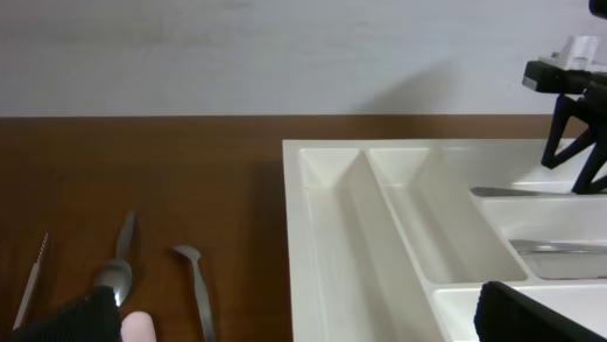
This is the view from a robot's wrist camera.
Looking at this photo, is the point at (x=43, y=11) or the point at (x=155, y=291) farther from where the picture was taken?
the point at (x=43, y=11)
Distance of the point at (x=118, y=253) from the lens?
33.9 centimetres
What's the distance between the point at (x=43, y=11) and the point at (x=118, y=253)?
39.3 centimetres
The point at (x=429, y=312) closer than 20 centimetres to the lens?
no
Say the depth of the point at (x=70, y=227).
37.1 centimetres
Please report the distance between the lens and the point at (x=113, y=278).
30.3 centimetres
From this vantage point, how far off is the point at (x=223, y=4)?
52.9 centimetres
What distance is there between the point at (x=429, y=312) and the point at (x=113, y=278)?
24.4 centimetres
